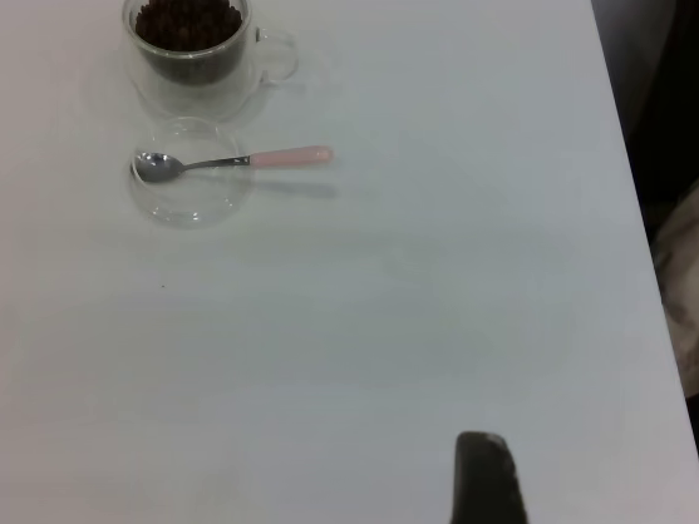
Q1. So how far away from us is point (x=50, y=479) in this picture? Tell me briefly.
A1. Relative to the camera, point (x=50, y=479) sits at a depth of 44.7 centimetres.

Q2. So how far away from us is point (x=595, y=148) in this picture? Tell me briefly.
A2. Relative to the camera, point (x=595, y=148) sits at a depth of 58.9 centimetres.

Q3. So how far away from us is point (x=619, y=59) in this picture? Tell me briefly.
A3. Relative to the camera, point (x=619, y=59) sits at a depth of 103.3 centimetres.

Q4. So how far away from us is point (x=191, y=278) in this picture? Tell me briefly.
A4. Relative to the camera, point (x=191, y=278) sits at a depth of 51.8 centimetres.

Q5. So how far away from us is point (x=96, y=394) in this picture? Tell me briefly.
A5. Relative to the camera, point (x=96, y=394) sits at a depth of 47.4 centimetres.

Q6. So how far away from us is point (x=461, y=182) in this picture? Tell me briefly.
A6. Relative to the camera, point (x=461, y=182) sits at a depth of 56.8 centimetres.

